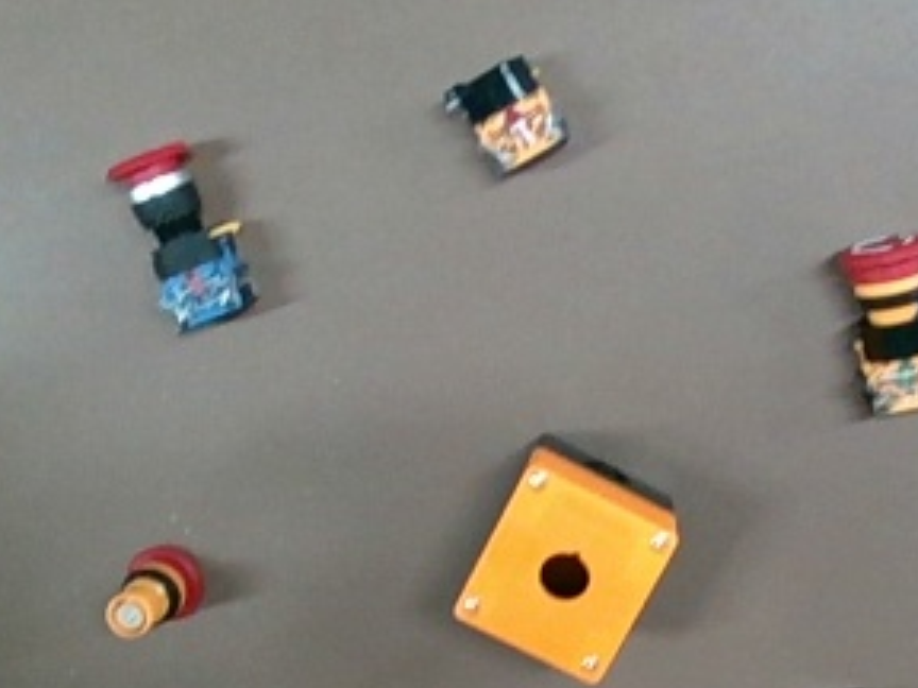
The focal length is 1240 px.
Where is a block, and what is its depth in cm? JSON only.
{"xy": [578, 552], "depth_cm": 52.7}
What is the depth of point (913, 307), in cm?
53.2
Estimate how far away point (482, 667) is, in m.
0.609
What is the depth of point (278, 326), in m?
0.571
